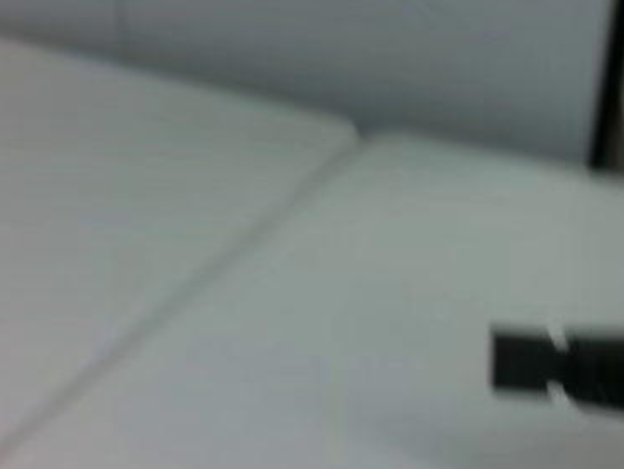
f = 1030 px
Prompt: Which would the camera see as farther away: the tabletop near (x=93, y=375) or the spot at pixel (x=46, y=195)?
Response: spot at pixel (x=46, y=195)

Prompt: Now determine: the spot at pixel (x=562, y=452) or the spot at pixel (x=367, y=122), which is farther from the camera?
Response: spot at pixel (x=367, y=122)

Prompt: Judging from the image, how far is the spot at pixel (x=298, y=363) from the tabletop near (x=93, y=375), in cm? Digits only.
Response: 9.9

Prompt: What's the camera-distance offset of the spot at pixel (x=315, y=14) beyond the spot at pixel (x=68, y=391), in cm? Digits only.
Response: 24.4

